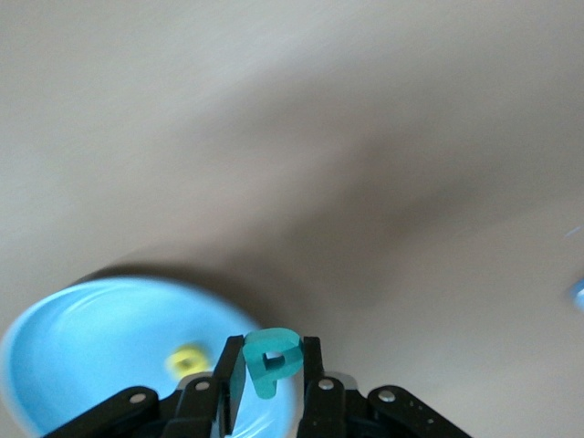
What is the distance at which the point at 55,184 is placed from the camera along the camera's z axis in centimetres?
21.3

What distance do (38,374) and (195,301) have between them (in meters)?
0.13

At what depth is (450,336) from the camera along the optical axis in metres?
0.25

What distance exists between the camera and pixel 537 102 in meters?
0.19

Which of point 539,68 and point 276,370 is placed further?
point 539,68

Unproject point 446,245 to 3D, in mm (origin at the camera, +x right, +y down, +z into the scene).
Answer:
(97, 15, 226)

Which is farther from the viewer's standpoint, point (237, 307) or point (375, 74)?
point (237, 307)

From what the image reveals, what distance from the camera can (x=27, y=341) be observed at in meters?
0.23

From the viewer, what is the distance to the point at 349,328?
0.825ft

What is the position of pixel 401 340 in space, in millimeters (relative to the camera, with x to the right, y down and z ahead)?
(78, 85, 255)

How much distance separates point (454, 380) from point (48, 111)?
0.33 metres

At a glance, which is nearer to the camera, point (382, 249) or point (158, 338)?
point (382, 249)

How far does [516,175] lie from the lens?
207mm

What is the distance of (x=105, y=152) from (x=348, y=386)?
0.22 m

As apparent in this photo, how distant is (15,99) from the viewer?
0.20 metres

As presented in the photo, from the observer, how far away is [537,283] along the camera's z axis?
236 mm

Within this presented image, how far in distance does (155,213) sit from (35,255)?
0.298 feet

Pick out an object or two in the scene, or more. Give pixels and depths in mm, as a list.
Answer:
- blue plate (83, 356): 256 mm
